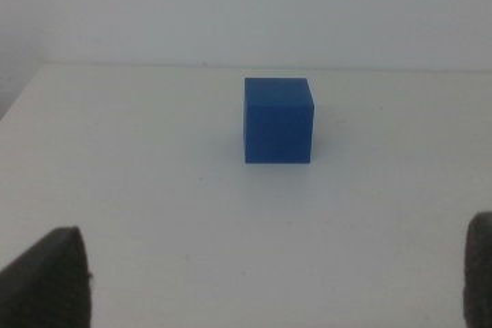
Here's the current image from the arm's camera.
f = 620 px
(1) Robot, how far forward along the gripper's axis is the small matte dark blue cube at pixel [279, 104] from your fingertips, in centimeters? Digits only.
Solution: 33.5
